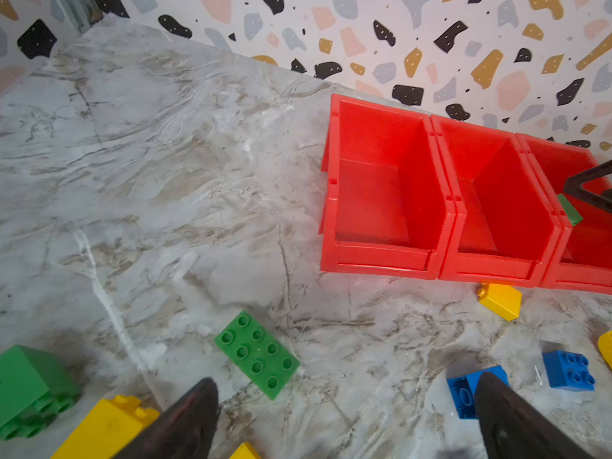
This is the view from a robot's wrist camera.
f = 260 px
> For a vector drawn from the yellow brick seen at 499,298 to the green brick seen at 247,343 in image coordinates, does its horizontal component point right or left? Format: JSON
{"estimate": "left"}
> If this photo were printed mirror-reversed across a two-page spread, which page would the blue lego seen at 567,366 be on, left or right? Format: JSON
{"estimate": "left"}
> If the picture were mirrored top-to-bottom, would the green lego seen at 37,386 then sit nearer the top edge than the yellow brick seen at 499,298? Format: JSON
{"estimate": "yes"}
> If this photo were mirrored by mistake, on which side of the green brick seen at 247,343 would the green lego seen at 37,386 appear, left or right? Format: JSON
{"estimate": "right"}
> Moving the yellow brick seen at 499,298 only sideways to close the gap with the green lego seen at 37,386, does it go left or right? Format: JSON
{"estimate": "left"}
> Consider two claims. First: the green lego seen at 37,386 is farther from the lens than the yellow brick seen at 499,298. Second: the yellow brick seen at 499,298 is farther from the lens than the green lego seen at 37,386. Which one is correct, the first claim or the second claim? Format: JSON
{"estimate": "the second claim"}
